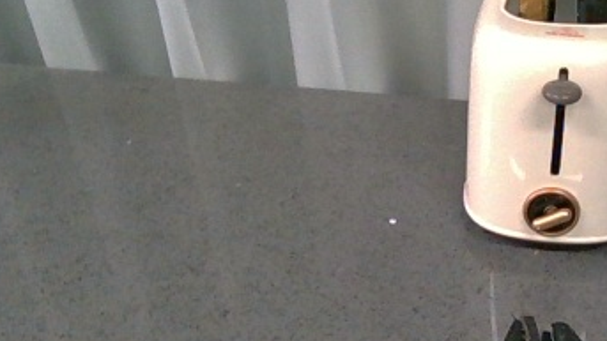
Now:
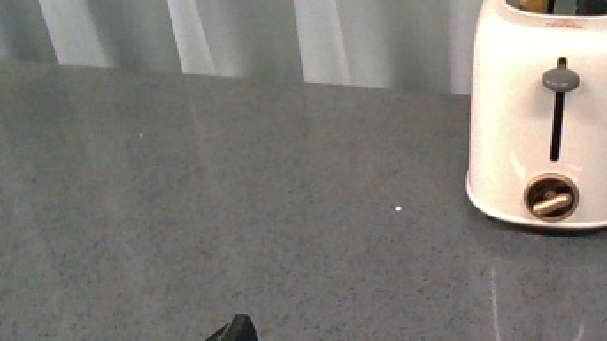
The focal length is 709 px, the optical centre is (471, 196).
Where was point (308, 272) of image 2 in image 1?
[299, 290]
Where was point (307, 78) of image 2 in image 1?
[300, 83]
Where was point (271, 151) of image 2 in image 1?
[263, 159]
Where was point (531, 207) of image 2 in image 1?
[531, 222]
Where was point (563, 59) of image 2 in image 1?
[564, 70]
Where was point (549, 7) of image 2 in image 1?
[549, 13]
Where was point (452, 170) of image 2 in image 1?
[449, 180]
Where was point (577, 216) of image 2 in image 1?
[578, 231]
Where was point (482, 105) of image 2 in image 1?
[480, 116]
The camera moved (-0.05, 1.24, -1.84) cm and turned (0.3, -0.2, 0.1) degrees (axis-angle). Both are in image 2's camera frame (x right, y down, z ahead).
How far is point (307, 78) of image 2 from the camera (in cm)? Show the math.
Match in image 1: (300, 83)
Lens distortion: small
Corrected for the turn = (300, 83) rotated by (-0.3, 0.2, -0.1) degrees = (303, 87)
Shift in y = 87 - 78 = 9 px, too small to triangulate
Depth: about 80.7 cm
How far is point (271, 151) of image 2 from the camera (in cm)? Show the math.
Match in image 1: (263, 159)
Lens distortion: small
Corrected for the turn = (263, 159) rotated by (-0.3, 0.2, -0.1) degrees = (266, 163)
Shift in y = 163 - 151 = 12 px
Pixels from centre = 163 - 196 = -33 px
Depth = (focal length * move down - pixels from centre * move ahead) / shift = (709 * 1.24 - (-33) * (-1.84)) / 12 = (879.16 - 60.72) / 12 = 818.44 / 12 = 68.2 cm
